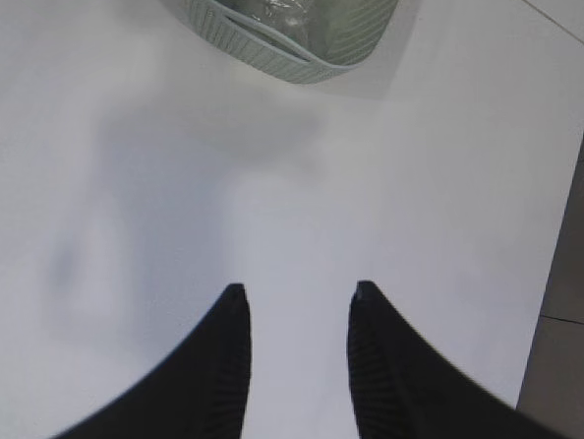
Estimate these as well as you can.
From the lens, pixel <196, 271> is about 15.1 in away.
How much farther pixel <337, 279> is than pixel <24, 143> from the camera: 3.0 in.
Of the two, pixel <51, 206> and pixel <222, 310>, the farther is pixel <51, 206>.
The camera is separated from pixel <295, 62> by 13.7 in.
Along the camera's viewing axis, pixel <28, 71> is 13.8 in out.
